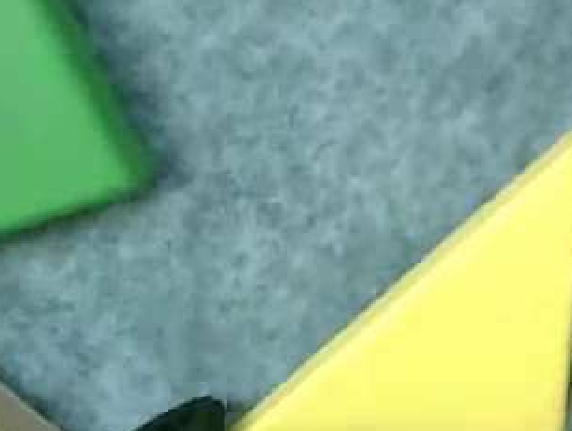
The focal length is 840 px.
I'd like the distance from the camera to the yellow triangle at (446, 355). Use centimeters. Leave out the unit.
10.5
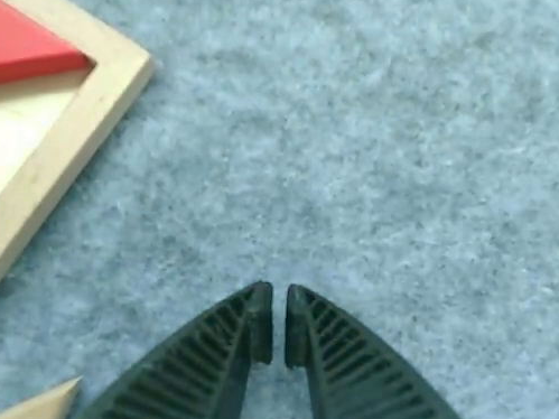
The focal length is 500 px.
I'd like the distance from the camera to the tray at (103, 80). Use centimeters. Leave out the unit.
12.9
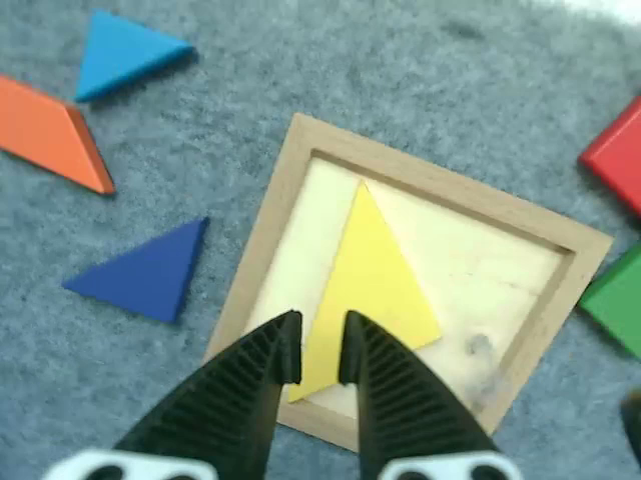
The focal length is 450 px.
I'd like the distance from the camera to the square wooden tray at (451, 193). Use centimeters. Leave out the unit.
15.9
